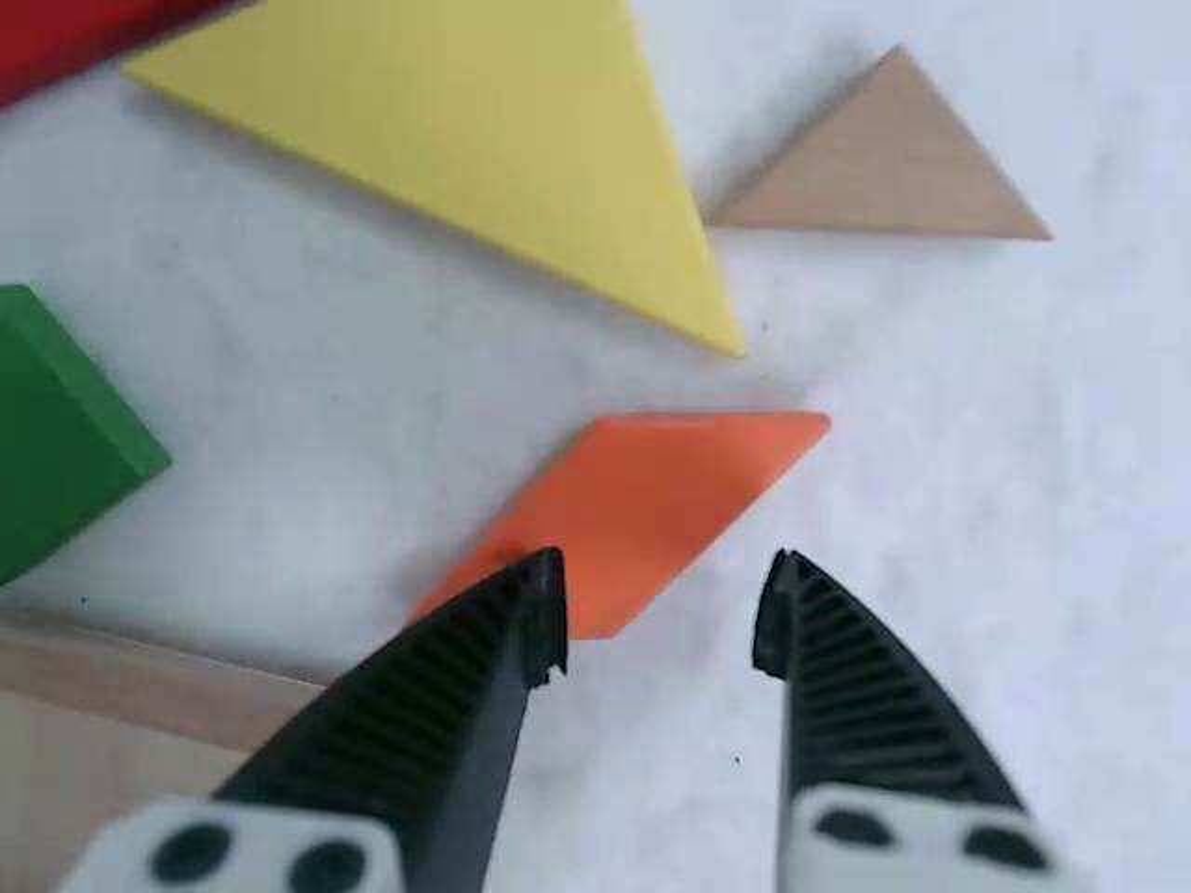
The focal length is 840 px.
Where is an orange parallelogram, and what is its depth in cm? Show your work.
Location: (642, 499)
Endpoints: (559, 454), (678, 577)
Apparent size = √((678 - 559)² + (577 - 454)²) = 171 px
Physical size ≈ 2.8 cm
Depth = focal length · physical size / apparent size = 840 · 2.8 / 171 = 13.8 cm
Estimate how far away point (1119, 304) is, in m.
0.124
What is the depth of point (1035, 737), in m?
0.145
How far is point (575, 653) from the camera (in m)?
0.144
